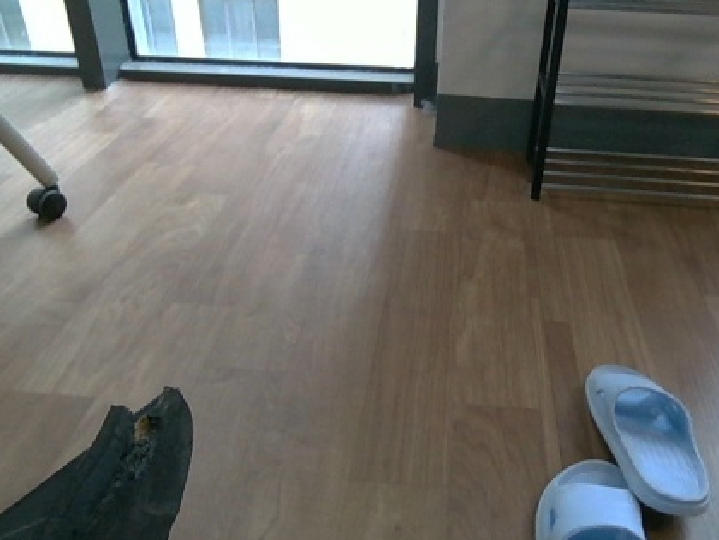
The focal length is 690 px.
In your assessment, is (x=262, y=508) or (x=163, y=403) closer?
(x=163, y=403)

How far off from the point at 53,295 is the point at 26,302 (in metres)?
0.037

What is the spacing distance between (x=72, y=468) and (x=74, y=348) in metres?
0.896

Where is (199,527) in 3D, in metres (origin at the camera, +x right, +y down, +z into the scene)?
(-0.155, 0.251, 0.675)

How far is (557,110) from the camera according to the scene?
1.384m

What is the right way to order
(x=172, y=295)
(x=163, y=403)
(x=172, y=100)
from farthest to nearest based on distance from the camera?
(x=172, y=100)
(x=172, y=295)
(x=163, y=403)

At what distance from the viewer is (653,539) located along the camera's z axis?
650mm

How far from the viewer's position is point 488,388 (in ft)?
2.704

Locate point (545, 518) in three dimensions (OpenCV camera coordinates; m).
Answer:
(0.177, 0.237, 0.639)

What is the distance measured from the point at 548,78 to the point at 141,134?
899mm

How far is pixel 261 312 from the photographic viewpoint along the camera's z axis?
3.171 ft

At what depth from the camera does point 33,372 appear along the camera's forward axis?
0.866m

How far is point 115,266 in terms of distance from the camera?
1.081 meters

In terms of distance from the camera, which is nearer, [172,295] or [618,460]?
[618,460]

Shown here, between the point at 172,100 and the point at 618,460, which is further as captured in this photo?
the point at 172,100

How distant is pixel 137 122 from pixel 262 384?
100.4cm

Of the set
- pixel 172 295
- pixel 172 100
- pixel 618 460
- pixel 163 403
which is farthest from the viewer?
pixel 172 100

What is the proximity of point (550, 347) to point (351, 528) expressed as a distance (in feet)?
1.210

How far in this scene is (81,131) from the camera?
1585mm

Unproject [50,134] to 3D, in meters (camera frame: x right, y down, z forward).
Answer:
(-0.693, -0.304, 1.576)

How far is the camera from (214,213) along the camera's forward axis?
122.7 cm

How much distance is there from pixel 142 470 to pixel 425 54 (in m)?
1.604

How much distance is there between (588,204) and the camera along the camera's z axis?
4.005 ft
